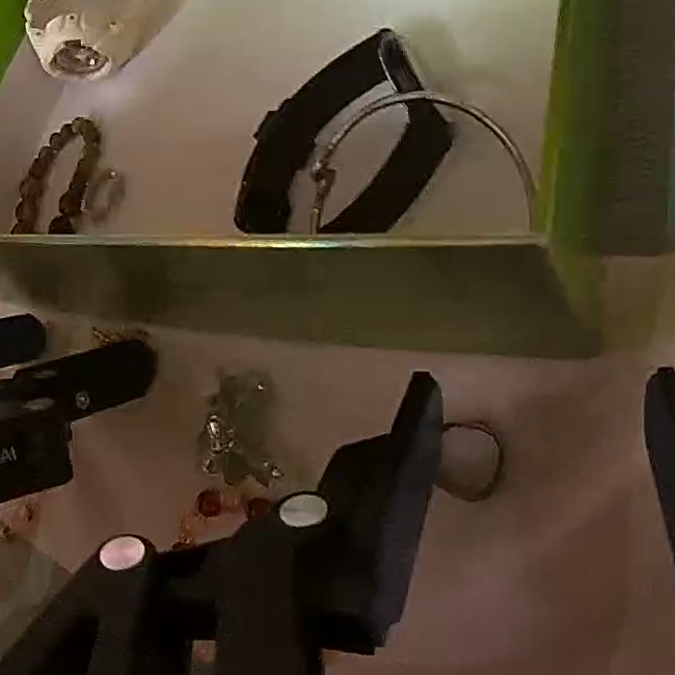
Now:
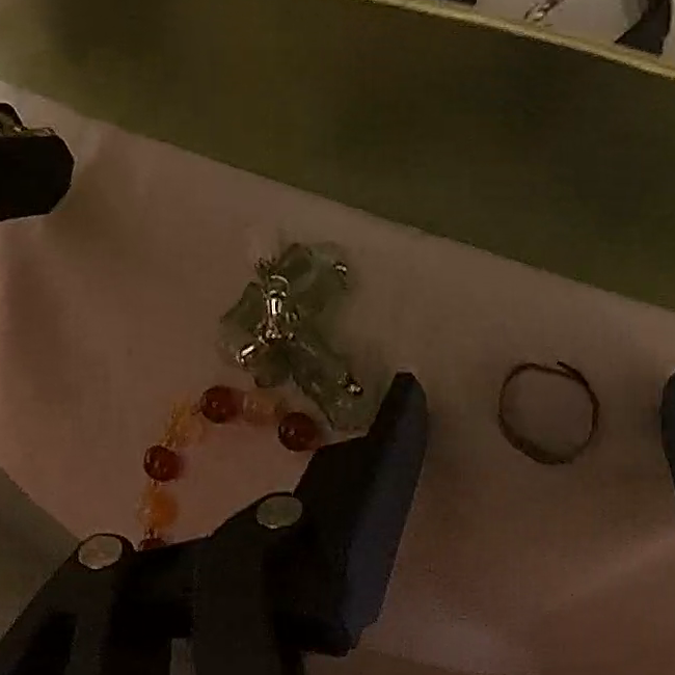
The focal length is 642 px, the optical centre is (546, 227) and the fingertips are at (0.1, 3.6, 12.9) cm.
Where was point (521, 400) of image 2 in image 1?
[447, 452]
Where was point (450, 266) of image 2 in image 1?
[335, 366]
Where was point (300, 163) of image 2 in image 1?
[221, 315]
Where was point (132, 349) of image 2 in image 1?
[147, 478]
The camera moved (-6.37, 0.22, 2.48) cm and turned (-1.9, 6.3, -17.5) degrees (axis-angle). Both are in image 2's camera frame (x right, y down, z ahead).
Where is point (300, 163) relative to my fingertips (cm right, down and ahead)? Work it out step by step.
Match in image 1: (221, 315)
Lens distortion: too large to triangulate
Depth ~ 12.7 cm
Right of the camera ~ -5.2 cm
Down from the camera ~ -1.3 cm
From the fingertips = (right, down, depth) - fingertips = (-5.2, -1.3, 12.7) - (0.1, 3.6, 12.9) = (-5.3, -4.9, -0.2) cm
Between the fingers? no
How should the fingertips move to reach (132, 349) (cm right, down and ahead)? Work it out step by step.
Match in image 1: (147, 478)
Lens distortion: too large to triangulate
Depth ~ 12.2 cm
Right of the camera ~ -9.4 cm
Down from the camera ~ 2.8 cm
From the fingertips = (right, down, depth) - fingertips = (-9.4, 2.8, 12.2) - (0.1, 3.6, 12.9) = (-9.5, -0.8, -0.7) cm
Between the fingers? no
